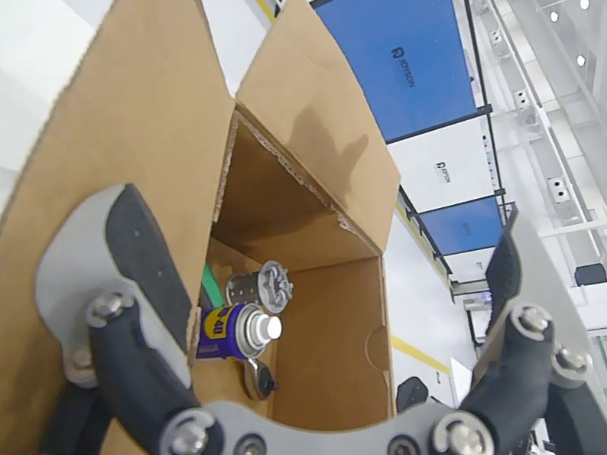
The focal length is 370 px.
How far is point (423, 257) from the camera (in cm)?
466.0
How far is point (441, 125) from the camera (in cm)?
323.9
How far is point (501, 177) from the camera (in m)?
3.79
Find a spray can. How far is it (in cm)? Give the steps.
Position in the image: (237, 330)
Edge pixels: (238, 358), (240, 303)
Apparent size = √((240 − 238)² + (358 − 303)²) = 55 px
Real size ≈ 4.1 cm
Distance from the camera = focal length × real size ÷ apparent size = 370 × 4.1 ÷ 55 = 27.6 cm
